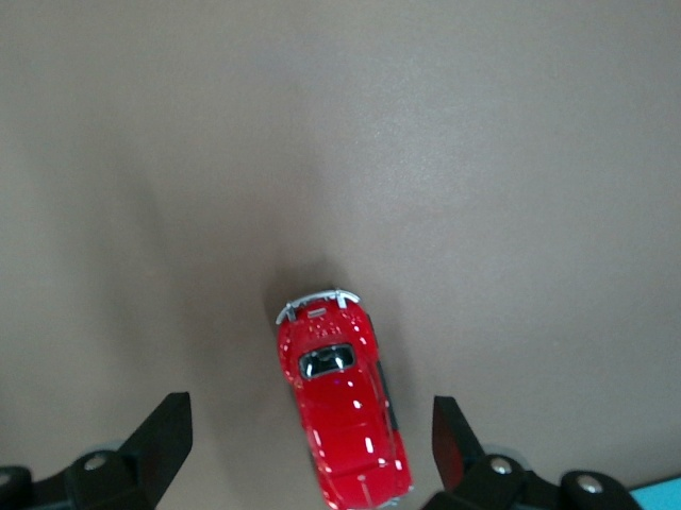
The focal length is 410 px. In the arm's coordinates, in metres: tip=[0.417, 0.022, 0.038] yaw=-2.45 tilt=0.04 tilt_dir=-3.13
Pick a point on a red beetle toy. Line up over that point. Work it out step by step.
Red beetle toy: at (341, 409)
Where the gripper would land: (316, 392)
Offset right in the picture ≈ 0.011 m
Offset up in the picture ≈ -0.008 m
Picture right, in the arm's axes = (cos(yaw), sin(yaw)) = (cos(-2.45), sin(-2.45)) = (-0.770, -0.638)
Picture up, in the arm's axes = (-sin(yaw), cos(yaw)) = (0.638, -0.770)
Move = offset right × picture right + offset up × picture up = 0.011 × (-0.770, -0.638) + (-0.008) × (0.638, -0.770) = (-0.014, -0.001) m
Goal = tip + move = (0.417, 0.022) + (-0.014, -0.001) = (0.403, 0.021) m
Length of the move = √((-0.014)² + (-0.001)²) = 0.014 m
Lined up to begin with (within 0.02 m)? 0.014 < 0.02, so yes
